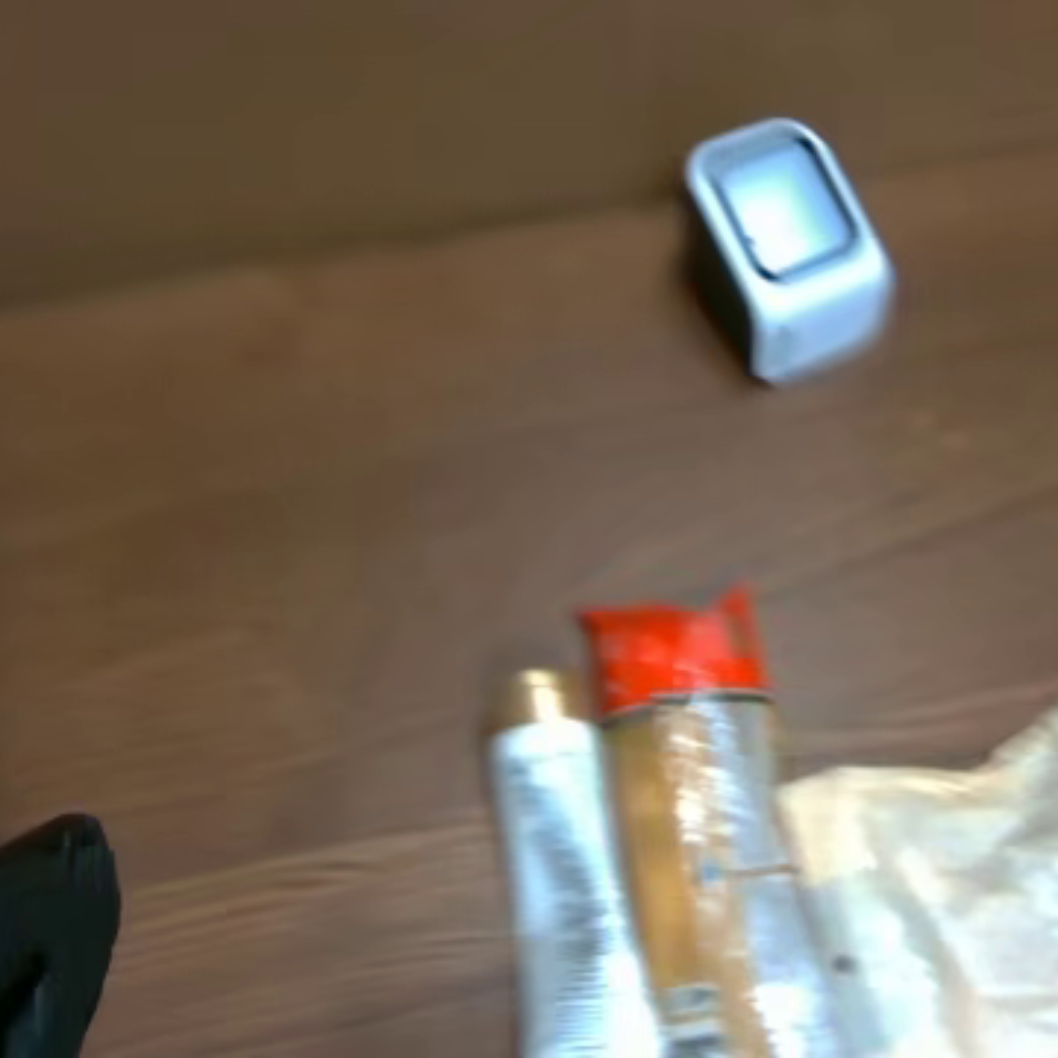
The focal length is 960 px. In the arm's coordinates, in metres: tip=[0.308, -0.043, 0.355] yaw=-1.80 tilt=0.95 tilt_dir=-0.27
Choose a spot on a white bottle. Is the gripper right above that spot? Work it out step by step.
White bottle: pixel (586, 1012)
Going straight down, the gripper lands at: (554, 995)
Offset right in the picture ≈ 0.013 m
Offset up in the picture ≈ -0.006 m
Picture right, in the arm's axes = (cos(yaw), sin(yaw)) = (cos(-1.80), sin(-1.80)) = (-0.227, -0.974)
Picture up, in the arm's axes = (-sin(yaw), cos(yaw)) = (0.974, -0.227)
Move = offset right × picture right + offset up × picture up = 0.013 × (-0.227, -0.974) + (-0.006) × (0.974, -0.227) = (-0.009, -0.011) m
Goal = tip + move = (0.308, -0.043) + (-0.009, -0.011) = (0.299, -0.054) m
Length of the move = √((-0.009)² + (-0.011)²) = 0.014 m
Lined up (within 0.02 m)? 0.014 < 0.02, so yes
